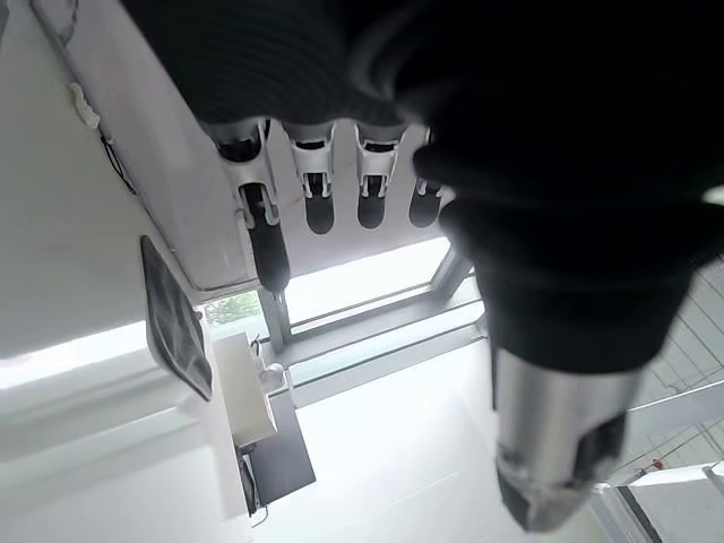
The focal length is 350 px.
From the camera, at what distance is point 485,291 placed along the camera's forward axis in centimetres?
7.6

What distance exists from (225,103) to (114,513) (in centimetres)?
26.1

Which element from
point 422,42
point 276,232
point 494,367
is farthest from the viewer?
point 276,232

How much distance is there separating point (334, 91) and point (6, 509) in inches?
8.04

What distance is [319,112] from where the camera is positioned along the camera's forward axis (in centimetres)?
7.5

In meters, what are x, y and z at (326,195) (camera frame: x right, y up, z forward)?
(-0.021, 0.046, 0.169)

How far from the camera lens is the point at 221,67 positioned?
0.211 ft

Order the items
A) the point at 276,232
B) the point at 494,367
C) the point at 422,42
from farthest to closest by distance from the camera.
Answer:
the point at 276,232 → the point at 494,367 → the point at 422,42

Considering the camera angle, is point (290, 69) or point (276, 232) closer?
point (290, 69)

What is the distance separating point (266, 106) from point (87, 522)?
0.786ft

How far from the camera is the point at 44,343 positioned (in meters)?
0.20

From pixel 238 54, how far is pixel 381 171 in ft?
0.30

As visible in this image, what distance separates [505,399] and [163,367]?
401 millimetres

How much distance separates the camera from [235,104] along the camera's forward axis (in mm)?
72

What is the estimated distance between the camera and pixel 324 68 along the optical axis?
0.06m

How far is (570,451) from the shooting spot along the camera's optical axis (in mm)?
60

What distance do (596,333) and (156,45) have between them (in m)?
0.09

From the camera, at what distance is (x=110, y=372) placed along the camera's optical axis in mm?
264

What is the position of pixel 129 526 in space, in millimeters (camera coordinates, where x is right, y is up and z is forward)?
(-155, -152, 229)

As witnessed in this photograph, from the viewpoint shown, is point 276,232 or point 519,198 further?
point 276,232

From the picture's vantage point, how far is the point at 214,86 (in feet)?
0.23

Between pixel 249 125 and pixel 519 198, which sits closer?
pixel 519 198

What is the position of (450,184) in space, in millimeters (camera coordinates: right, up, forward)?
(15, 20, 67)
